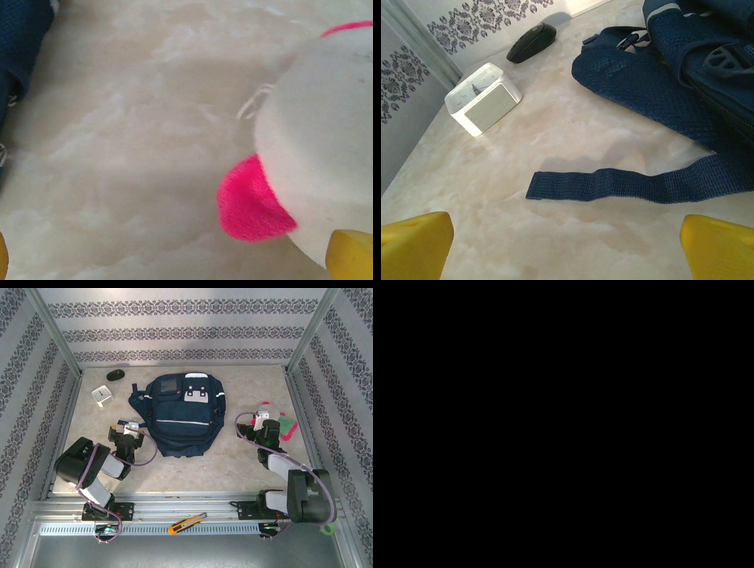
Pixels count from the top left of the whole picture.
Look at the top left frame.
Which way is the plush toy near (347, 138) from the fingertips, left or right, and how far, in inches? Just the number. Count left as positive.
-2.6
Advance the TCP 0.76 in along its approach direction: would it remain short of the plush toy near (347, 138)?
Yes
